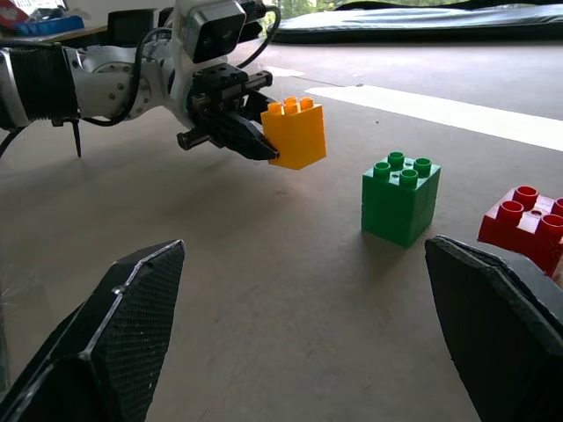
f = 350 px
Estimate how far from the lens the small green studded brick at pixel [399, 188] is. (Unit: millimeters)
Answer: 185 millimeters.
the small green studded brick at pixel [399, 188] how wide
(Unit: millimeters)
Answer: 45 millimeters.
